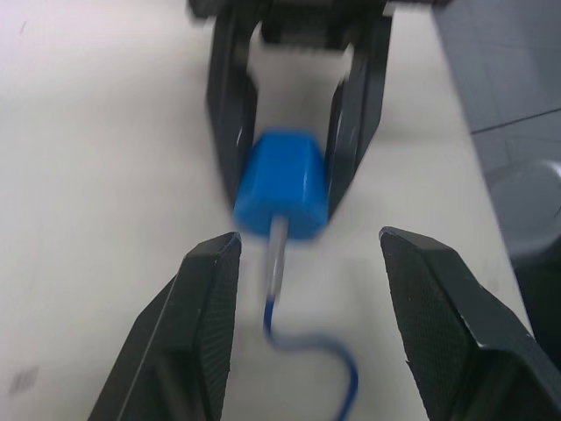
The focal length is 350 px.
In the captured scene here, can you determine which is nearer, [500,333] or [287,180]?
[500,333]

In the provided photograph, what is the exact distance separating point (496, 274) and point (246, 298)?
0.094m

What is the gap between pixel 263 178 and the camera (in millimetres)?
113

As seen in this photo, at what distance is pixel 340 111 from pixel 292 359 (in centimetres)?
8.2

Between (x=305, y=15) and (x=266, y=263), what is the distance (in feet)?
0.296

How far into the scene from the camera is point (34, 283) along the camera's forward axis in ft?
0.388

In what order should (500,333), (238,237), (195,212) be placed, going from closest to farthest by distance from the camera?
(500,333), (238,237), (195,212)

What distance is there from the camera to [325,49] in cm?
13.8

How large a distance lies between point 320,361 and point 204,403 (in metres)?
0.055

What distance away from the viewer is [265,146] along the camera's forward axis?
0.391 feet

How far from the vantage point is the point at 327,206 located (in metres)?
0.119

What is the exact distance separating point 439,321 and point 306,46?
115 millimetres

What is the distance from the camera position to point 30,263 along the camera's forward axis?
0.398ft

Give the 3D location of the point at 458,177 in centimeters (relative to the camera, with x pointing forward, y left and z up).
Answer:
(15.2, -7.9, 1.4)

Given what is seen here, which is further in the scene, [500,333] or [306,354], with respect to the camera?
[306,354]

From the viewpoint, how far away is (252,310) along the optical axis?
114 millimetres

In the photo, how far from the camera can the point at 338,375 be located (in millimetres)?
106

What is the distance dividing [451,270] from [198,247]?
0.054 m

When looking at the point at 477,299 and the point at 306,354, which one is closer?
the point at 477,299

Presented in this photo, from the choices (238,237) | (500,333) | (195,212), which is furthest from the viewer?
(195,212)

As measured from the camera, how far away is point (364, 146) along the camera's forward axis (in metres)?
0.116

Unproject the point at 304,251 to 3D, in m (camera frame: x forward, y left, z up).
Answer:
(0.126, -0.009, -0.015)

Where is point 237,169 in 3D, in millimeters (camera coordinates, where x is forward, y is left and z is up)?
(119, 15, 14)
